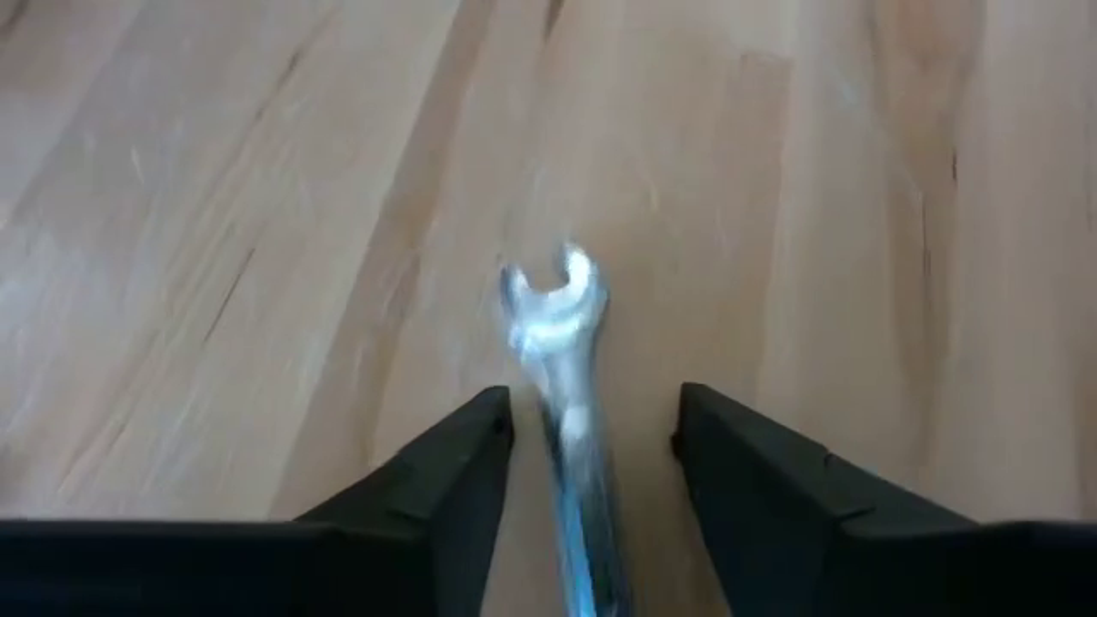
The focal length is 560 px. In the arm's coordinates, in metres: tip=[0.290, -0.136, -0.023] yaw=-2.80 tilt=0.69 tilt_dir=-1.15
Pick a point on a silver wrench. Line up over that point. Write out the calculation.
Silver wrench: pixel (566, 343)
Going straight down, the gripper lands at: (603, 409)
Gap right in the picture ≈ -0.006 m
Gap up in the picture ≈ 0.009 m
Picture right, in the arm's axes = (cos(yaw), sin(yaw)) = (cos(-2.80), sin(-2.80)) = (-0.942, -0.335)
Picture up, in the arm's axes = (-sin(yaw), cos(yaw)) = (0.335, -0.942)
Move = gap right * picture right + gap up * picture up = -0.006 * (-0.942, -0.335) + 0.009 * (0.335, -0.942) = (0.009, -0.006) m
Goal = tip + move = (0.290, -0.136) + (0.009, -0.006) = (0.299, -0.142) m
Length of the move = sqrt(0.009^2 + (-0.006)^2) = 0.011 m
Already lined up (within 0.02 m)? 0.011 < 0.02, so yes
